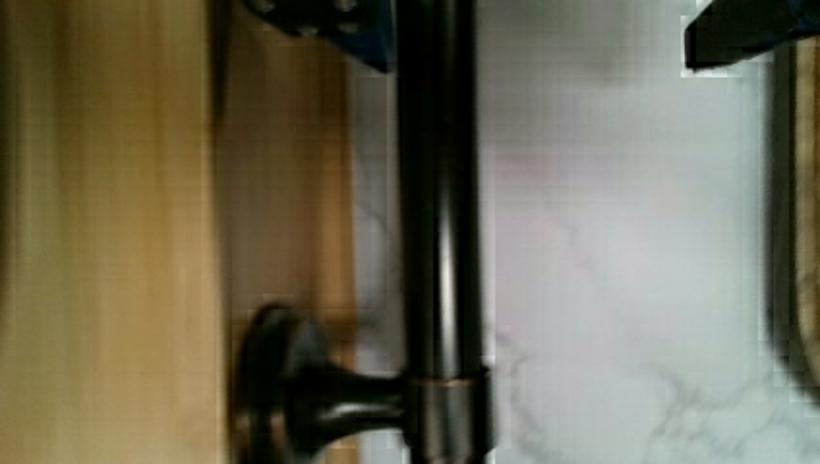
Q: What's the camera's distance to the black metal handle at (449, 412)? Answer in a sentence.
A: Measured from the camera, the black metal handle at (449, 412) is 14.6 centimeters away.
